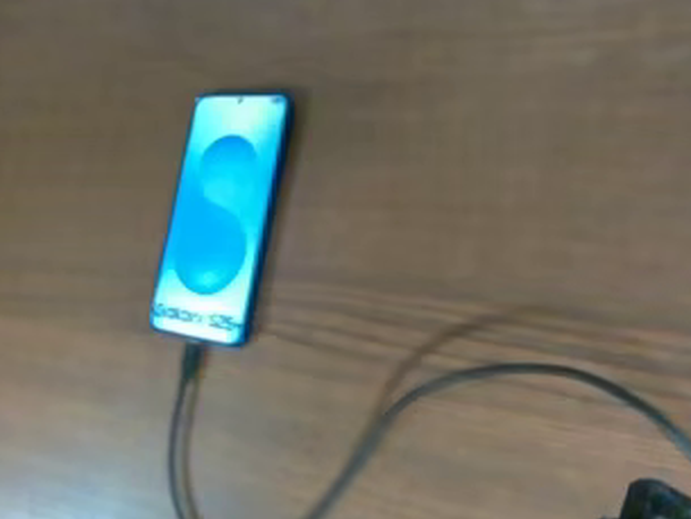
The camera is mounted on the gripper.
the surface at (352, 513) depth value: 0.395 meters.
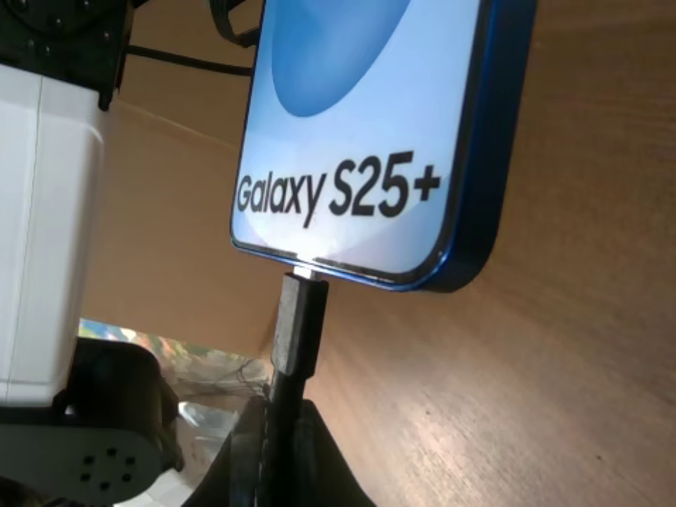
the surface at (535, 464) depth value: 0.394 meters.
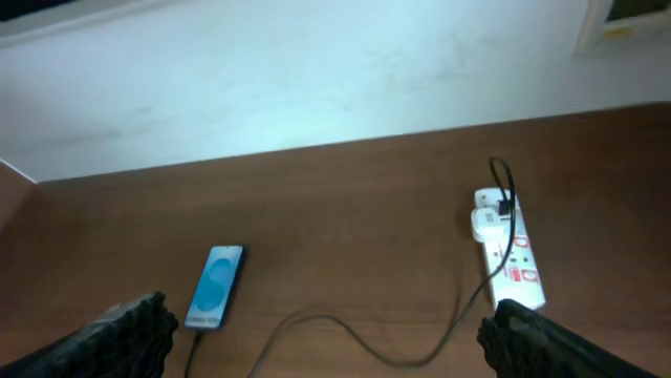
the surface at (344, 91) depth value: 0.690 meters.
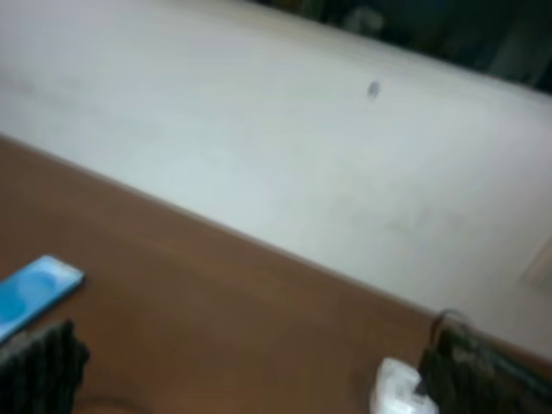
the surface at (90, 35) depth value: 0.658 meters.
